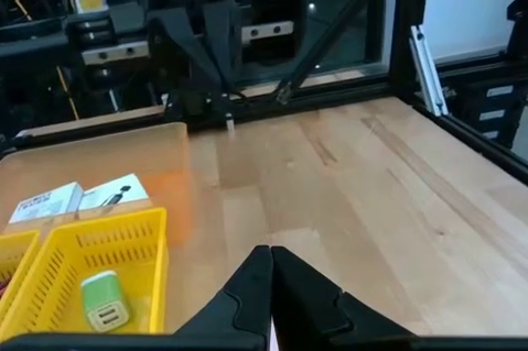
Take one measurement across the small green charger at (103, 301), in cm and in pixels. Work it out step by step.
True size: about 3.2 cm
Opposite edges: (84, 308), (123, 295)
Size in pixels = sqrt((123 - 84)^2 + (308 - 295)^2) = 41 px
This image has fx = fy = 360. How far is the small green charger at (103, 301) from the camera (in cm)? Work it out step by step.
Distance = focal length * true size / size in pixels = 360 * 3.2 / 41 = 28.1 cm
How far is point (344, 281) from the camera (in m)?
0.304
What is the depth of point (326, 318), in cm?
6.3
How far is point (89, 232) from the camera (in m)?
0.340
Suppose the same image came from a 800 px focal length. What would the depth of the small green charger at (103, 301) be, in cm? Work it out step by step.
Distance = focal length * true size / size in pixels = 800 * 3.2 / 41 = 62.4 cm
